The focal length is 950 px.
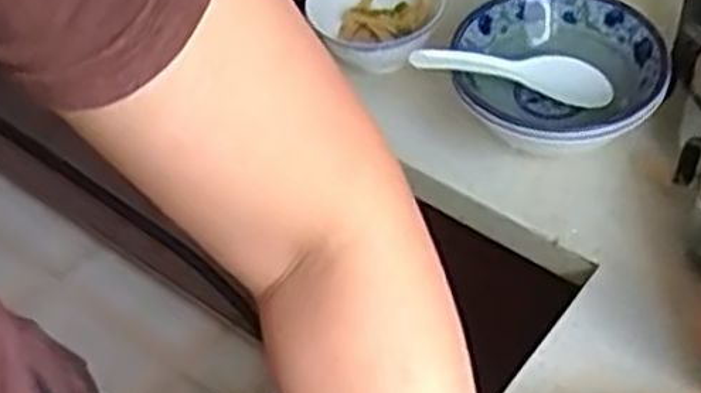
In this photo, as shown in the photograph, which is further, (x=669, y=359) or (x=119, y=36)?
(x=669, y=359)

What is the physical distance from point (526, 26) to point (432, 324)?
488 millimetres

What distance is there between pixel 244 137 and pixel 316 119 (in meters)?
0.032

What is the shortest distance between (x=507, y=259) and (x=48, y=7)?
56.7cm

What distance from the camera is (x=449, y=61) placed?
746mm

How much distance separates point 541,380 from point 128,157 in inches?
16.59

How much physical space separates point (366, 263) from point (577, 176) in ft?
1.428

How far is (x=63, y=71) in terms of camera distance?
268 mm

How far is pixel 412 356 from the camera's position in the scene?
1.176 ft

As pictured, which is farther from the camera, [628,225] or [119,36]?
[628,225]

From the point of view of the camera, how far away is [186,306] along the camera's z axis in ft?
5.230

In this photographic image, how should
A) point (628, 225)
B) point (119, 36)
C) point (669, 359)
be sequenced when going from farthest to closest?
point (628, 225)
point (669, 359)
point (119, 36)

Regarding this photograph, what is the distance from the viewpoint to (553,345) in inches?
26.47

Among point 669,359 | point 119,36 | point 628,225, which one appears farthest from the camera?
point 628,225

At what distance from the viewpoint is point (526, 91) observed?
0.758 m

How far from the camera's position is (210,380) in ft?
4.974

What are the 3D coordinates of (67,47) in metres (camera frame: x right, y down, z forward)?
(-0.074, -0.040, 0.261)

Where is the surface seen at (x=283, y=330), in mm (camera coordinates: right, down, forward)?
(-24, 51, 370)

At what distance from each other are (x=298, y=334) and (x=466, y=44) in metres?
0.464

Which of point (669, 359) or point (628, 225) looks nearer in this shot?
point (669, 359)

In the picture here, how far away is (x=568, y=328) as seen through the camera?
677 millimetres

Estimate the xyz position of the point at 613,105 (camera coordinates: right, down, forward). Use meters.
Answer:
(0.222, -0.077, 0.775)

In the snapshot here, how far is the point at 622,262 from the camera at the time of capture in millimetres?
710
